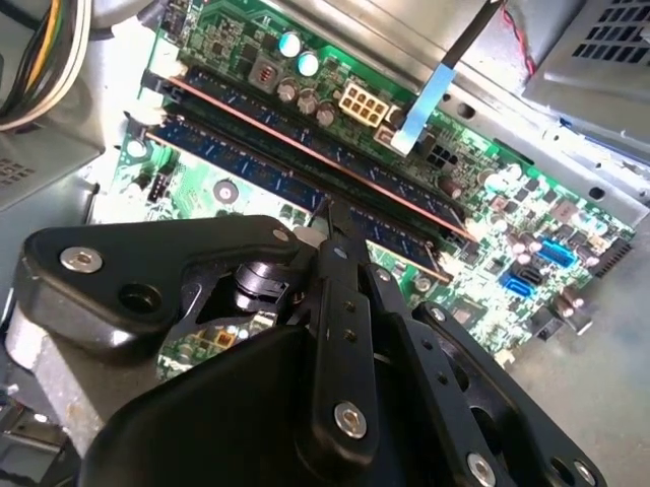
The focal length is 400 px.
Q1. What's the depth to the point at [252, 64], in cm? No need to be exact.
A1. 16 centimetres

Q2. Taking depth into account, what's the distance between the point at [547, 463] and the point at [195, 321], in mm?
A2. 80 millimetres

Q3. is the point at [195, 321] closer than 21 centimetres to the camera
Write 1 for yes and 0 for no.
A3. 1

